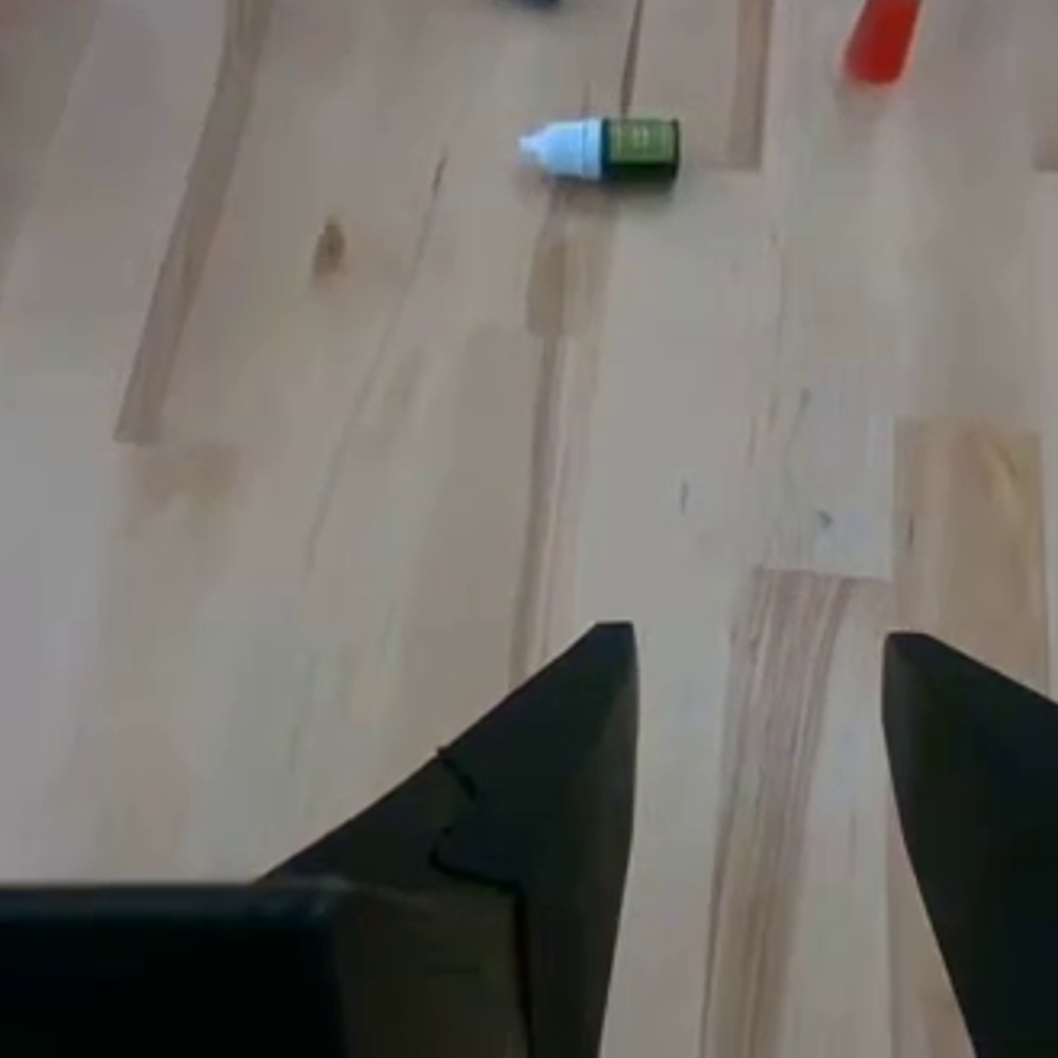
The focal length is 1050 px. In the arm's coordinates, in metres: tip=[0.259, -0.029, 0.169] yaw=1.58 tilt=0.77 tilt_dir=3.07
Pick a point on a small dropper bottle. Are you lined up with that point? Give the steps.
Small dropper bottle: pixel (885, 30)
Going straight down, the gripper lands at: (660, 835)
Gap right in the picture ≈ 0.068 m
Gap up in the picture ≈ 0.236 m
Picture right, in the arm's axes = (cos(yaw), sin(yaw)) = (cos(1.58), sin(1.58)) = (-0.009, 1.000)
Picture up, in the arm's axes = (-sin(yaw), cos(yaw)) = (-1.000, -0.009)
Move = gap right × picture right + gap up × picture up = 0.068 × (-0.009, 1.000) + 0.236 × (-1.000, -0.009) = (-0.237, 0.066) m
Target = tip + move = (0.259, -0.029) + (-0.237, 0.066) = (0.022, 0.037) m
Length of the move = √((-0.237)² + 0.066²) = 0.246 m
Lined up (within 0.02 m)? 0.246 ≥ 0.02, so no
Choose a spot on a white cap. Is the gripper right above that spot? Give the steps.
White cap: pixel (564, 146)
Going straight down, the gripper lands at: (660, 835)
Gap right in the picture ≈ -0.030 m
Gap up in the picture ≈ 0.192 m
Picture right, in the arm's axes = (cos(yaw), sin(yaw)) = (cos(1.58), sin(1.58)) = (-0.009, 1.000)
Picture up, in the arm's axes = (-sin(yaw), cos(yaw)) = (-1.000, -0.009)
Move = gap right × picture right + gap up × picture up = -0.030 × (-0.009, 1.000) + 0.192 × (-1.000, -0.009) = (-0.192, -0.032) m
Target = tip + move = (0.259, -0.029) + (-0.192, -0.032) = (0.067, -0.061) m
Length of the move = √((-0.192)² + (-0.032)²) = 0.195 m
Lined up (within 0.02 m)? 0.195 ≥ 0.02, so no
